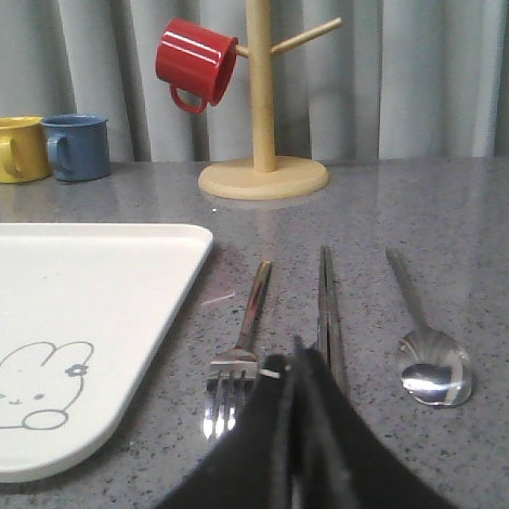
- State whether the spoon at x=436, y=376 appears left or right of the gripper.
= right
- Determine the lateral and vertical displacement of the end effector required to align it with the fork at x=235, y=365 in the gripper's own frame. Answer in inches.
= left 1.2 and down 3.3
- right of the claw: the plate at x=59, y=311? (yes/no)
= no
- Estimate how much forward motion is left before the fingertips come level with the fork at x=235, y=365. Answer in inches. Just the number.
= 5.5
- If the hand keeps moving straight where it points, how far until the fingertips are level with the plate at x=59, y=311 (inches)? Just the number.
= 8.1
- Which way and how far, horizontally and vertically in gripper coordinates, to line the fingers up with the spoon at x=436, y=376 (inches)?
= right 2.8 and down 3.3
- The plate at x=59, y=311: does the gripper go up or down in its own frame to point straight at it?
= down
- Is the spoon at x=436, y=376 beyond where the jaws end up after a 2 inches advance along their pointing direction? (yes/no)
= yes
